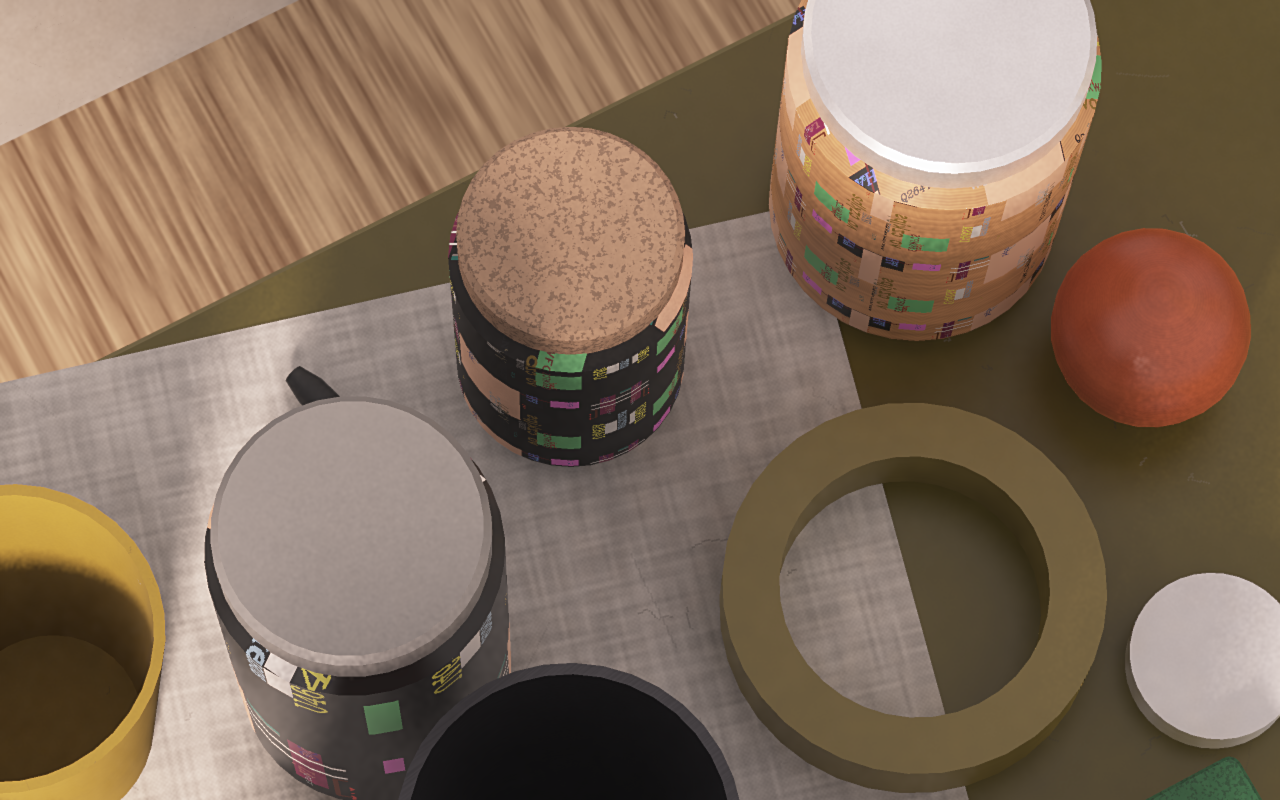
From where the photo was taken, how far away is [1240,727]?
116.0 centimetres

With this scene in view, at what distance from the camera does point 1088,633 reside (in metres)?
1.154

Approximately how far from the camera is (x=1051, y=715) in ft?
3.762

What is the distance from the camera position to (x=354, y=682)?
1.036 m

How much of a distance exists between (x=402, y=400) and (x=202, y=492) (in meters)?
0.064

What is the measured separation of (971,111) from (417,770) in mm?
226

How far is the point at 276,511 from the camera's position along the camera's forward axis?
1.031 m

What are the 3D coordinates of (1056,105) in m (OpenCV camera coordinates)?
(0.110, -0.077, 1.087)

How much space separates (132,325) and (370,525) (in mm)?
893

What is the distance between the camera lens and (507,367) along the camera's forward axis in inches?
43.93

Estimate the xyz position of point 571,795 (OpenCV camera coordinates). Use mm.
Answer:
(-19, 109, 1140)

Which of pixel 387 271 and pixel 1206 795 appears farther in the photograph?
pixel 387 271

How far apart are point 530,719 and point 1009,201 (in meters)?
0.188

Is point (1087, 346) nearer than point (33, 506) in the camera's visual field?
No

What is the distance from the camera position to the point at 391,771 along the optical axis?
1.120 metres

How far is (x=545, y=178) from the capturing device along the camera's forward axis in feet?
3.612

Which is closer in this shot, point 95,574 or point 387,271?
point 95,574

